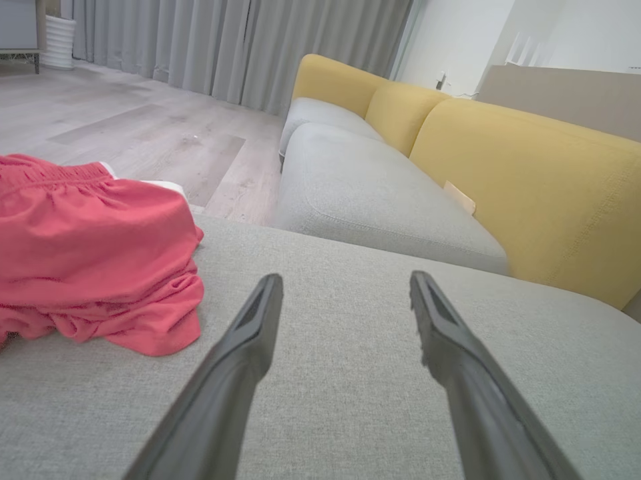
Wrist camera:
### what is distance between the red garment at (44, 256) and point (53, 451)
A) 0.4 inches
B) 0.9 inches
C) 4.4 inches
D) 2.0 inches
C

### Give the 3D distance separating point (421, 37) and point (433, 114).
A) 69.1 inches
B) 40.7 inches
A

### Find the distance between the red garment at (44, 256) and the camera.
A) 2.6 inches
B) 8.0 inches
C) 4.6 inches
B

